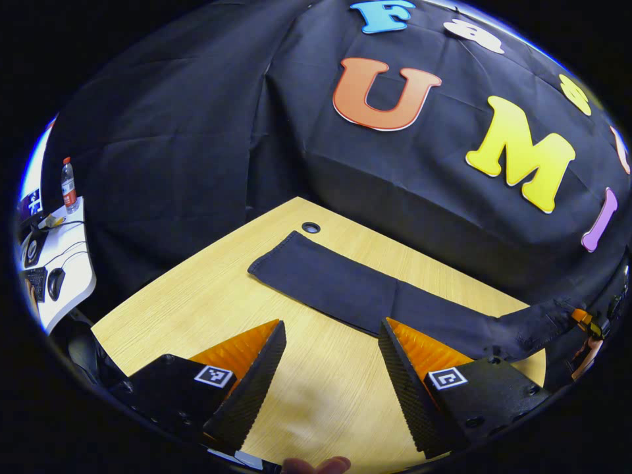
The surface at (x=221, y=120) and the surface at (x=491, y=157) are 88.9 cm apart.
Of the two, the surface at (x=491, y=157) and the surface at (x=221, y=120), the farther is the surface at (x=221, y=120).
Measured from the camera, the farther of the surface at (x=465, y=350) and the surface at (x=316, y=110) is the surface at (x=316, y=110).
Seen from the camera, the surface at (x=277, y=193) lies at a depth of 83.2 cm.
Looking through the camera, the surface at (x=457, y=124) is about 40.9 cm away.
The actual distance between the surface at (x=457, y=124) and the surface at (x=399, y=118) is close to 17.5 cm.
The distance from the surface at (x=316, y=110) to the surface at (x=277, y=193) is 40.0 cm.
